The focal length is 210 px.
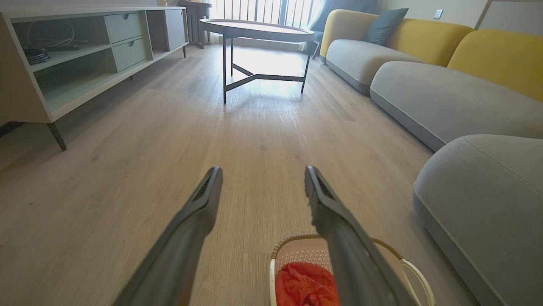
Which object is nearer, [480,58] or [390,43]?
[480,58]

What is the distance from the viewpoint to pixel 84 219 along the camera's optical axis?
62.4 centimetres

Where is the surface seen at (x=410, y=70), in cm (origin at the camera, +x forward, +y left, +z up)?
(130.6, -90.7, 48.5)

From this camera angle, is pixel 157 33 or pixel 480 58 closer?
pixel 480 58

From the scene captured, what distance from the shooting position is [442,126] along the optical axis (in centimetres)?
102.1

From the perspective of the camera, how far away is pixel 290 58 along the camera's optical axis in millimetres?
2854

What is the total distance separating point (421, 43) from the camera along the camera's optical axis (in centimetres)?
182.5

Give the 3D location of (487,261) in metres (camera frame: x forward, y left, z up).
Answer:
(0.440, -0.498, -0.262)

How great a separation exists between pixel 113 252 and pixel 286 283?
475 mm

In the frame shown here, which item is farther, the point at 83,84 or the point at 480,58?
the point at 480,58

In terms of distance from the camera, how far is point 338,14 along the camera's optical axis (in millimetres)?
2486

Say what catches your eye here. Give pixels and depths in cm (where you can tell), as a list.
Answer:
- low pale TV cabinet (64, 63)
- basket (275, 255): 42.8 cm
- round coffee table (254, 29): 118.1 cm

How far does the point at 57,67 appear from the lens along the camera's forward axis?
3.654ft

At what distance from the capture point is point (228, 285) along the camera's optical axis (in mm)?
510

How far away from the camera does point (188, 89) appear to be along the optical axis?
156.8 centimetres

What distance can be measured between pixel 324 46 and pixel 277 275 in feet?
9.54

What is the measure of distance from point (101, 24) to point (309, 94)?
1.40 m

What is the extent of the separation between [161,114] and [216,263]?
96.6 centimetres
